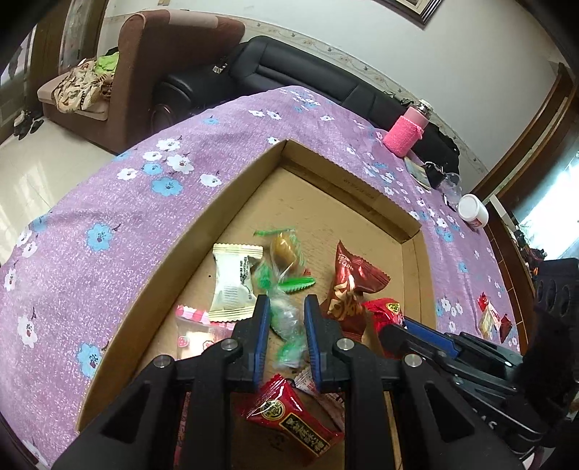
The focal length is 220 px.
- Does the camera see the dark red foil bag at (351, 281) from a shorter distance than the spot at pixel (418, 127)? Answer yes or no.
- yes
- In this picture, how far from the camera is the spot at pixel (439, 114)? No need to be exact. Don't use digits.
- one hundred twenty-one centimetres
- Range to the red packet at (290, 419)? No need to be exact. Don't use digits.
- nine centimetres
- Taking depth into account, what's the distance between the white packet at (231, 281) and the spot at pixel (418, 127)? No need to be exact. Don't use digits.
- sixty-one centimetres
- Which is closer: the pink packet at (195, 325), the spot at pixel (402, 133)?
- the pink packet at (195, 325)
- please estimate depth for the white packet at (231, 281)
No need to be exact. Don't use digits.
- thirteen centimetres
- From the camera, how far is the shallow cardboard box at (326, 184)? No need to be exact. Don't use digits.
- twenty-six centimetres
